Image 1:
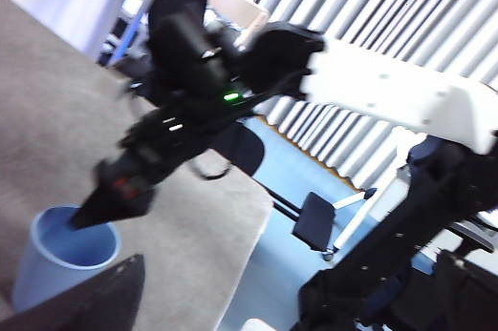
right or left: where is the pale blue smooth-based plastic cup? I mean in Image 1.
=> left
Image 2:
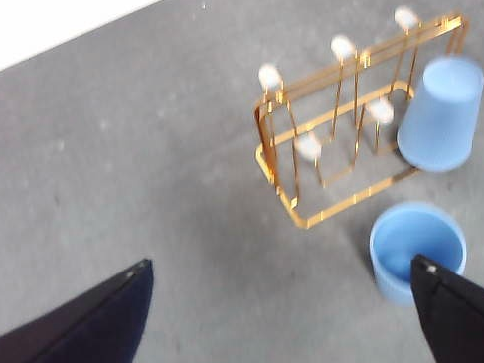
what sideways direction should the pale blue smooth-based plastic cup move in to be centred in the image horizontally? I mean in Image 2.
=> left
